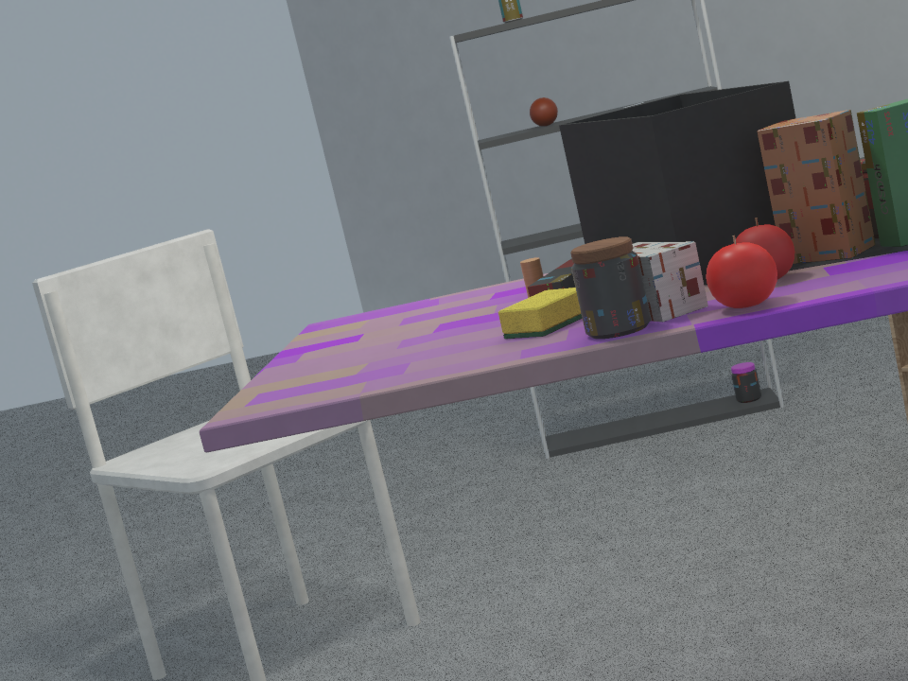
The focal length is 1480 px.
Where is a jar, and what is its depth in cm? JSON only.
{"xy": [610, 288], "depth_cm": 166.4}
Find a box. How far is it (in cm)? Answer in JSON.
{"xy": [817, 186], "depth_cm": 181.2}
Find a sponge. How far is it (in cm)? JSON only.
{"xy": [540, 314], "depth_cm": 178.0}
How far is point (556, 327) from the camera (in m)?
1.801
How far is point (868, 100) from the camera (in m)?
4.972
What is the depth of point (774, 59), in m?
5.189
